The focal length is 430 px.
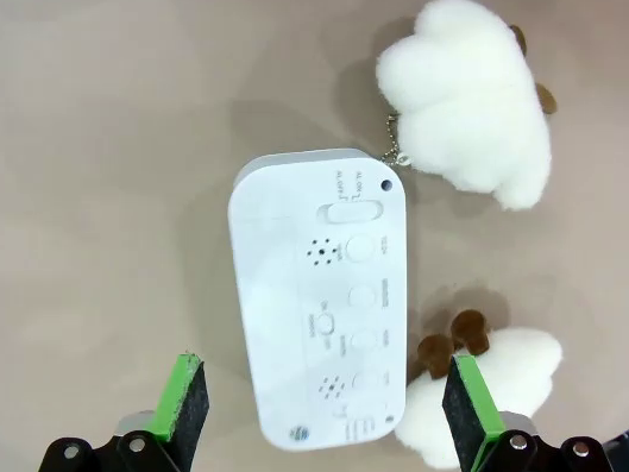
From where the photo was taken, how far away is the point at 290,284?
0.550 feet

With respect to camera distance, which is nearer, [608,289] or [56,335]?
[56,335]

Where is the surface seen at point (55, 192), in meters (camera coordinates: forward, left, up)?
(0.192, 0.132, 0.024)

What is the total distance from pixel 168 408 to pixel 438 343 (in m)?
0.15

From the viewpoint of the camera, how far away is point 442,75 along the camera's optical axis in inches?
6.48

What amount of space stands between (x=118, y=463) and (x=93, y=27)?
0.627 ft

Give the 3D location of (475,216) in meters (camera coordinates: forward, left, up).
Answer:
(0.220, -0.086, 0.011)

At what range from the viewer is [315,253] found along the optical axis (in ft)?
0.54

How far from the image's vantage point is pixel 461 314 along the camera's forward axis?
0.22m

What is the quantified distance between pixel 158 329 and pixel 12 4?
0.20 metres

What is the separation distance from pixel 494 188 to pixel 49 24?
0.765ft

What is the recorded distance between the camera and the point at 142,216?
0.20m

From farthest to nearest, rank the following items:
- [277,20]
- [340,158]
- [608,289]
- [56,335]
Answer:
[608,289], [56,335], [277,20], [340,158]

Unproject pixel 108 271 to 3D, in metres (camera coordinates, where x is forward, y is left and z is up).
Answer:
(0.205, 0.106, -0.018)

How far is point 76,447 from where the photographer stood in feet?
0.27

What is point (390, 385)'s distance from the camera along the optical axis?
184mm

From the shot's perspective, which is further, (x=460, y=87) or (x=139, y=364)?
(x=139, y=364)

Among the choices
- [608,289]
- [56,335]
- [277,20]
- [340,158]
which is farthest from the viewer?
[608,289]

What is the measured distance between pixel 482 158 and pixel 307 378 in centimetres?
12.2

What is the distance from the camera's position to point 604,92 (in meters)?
0.21

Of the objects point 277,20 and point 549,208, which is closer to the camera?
point 277,20

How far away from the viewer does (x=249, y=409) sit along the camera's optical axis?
0.23 metres

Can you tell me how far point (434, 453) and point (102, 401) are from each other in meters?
0.20
